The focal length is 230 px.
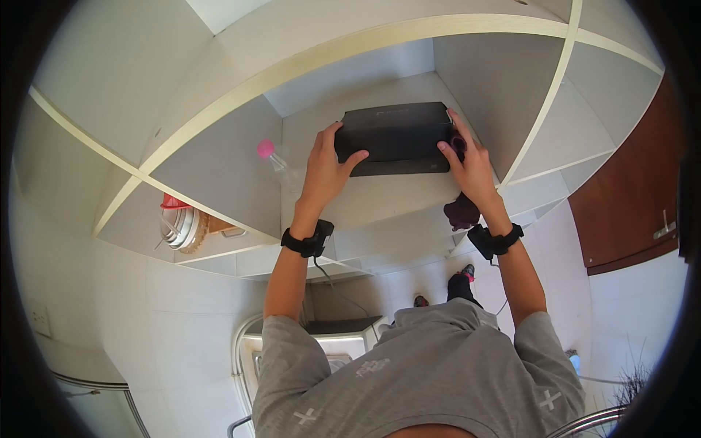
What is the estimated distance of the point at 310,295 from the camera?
1491 mm

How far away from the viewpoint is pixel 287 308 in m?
0.360

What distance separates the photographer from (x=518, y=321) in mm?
299

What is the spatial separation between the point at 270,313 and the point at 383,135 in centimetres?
37.2

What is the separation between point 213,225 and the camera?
532 millimetres

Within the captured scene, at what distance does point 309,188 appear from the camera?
0.353m

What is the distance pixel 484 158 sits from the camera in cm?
30.7

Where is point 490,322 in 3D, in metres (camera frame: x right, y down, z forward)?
(0.371, 0.312, 0.463)

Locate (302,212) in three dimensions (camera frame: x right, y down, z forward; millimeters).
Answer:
(-79, 9, 354)

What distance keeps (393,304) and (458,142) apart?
51.93 inches

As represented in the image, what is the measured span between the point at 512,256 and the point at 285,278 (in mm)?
385

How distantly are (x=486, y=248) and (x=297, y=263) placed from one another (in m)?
0.342

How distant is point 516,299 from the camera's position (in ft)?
0.970

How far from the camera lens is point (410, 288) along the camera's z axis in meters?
1.415

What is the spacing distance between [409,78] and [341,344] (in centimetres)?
86.2

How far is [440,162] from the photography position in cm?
38.5

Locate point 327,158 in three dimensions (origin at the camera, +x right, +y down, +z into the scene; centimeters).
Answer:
(-4.1, -7.6, 35.0)
